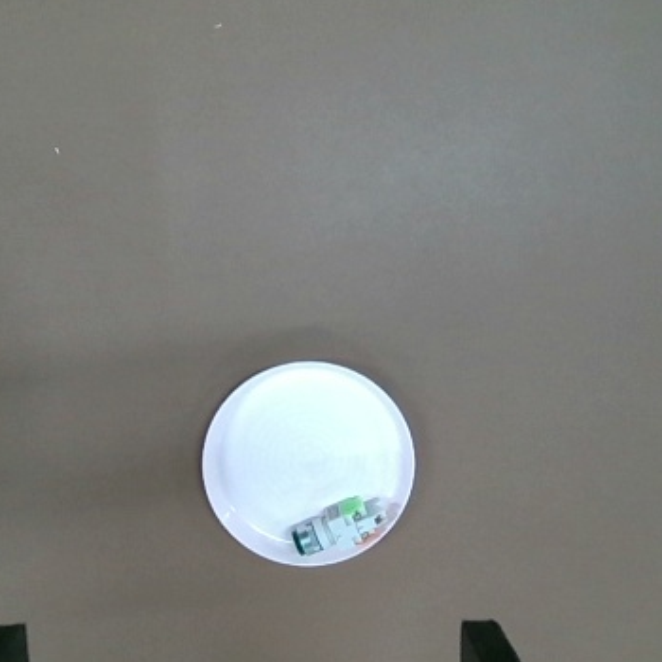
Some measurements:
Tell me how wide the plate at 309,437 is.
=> Something like 7.2 inches.
